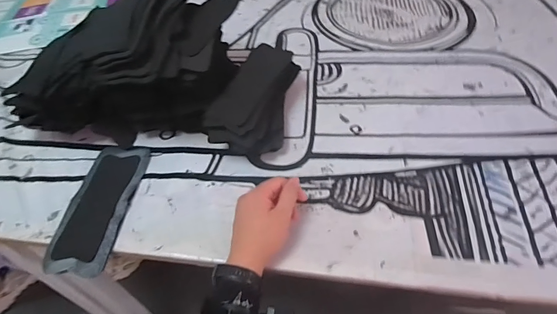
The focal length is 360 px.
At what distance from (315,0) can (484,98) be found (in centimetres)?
53.0

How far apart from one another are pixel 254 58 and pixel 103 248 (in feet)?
1.290

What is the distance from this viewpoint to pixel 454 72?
0.730m

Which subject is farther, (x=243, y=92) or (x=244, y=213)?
(x=243, y=92)

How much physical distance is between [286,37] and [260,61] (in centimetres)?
26.5

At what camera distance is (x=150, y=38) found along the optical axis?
1.719ft

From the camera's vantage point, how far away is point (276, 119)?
0.599m

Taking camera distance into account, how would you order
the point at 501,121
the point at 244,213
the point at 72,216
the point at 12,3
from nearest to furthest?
the point at 244,213, the point at 72,216, the point at 501,121, the point at 12,3

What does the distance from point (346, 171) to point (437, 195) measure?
5.57 inches

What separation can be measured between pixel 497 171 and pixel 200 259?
0.477 metres

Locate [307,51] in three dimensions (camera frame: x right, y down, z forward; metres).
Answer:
(0.066, -0.241, 0.813)

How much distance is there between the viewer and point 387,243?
497 mm

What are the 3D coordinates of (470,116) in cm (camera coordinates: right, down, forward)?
(34.8, -7.4, 64.7)

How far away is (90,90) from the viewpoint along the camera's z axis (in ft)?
1.792

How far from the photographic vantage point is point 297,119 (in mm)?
671

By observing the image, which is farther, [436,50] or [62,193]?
[436,50]

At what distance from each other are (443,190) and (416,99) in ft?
0.671

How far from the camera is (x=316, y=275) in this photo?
1.565 feet

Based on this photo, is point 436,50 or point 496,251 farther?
point 436,50

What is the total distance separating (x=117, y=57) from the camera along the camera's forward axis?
49.5cm

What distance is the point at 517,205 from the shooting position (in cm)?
52.3

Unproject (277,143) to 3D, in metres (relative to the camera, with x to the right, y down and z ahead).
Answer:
(-0.002, -0.023, 0.593)

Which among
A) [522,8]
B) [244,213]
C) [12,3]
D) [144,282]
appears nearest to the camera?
[244,213]
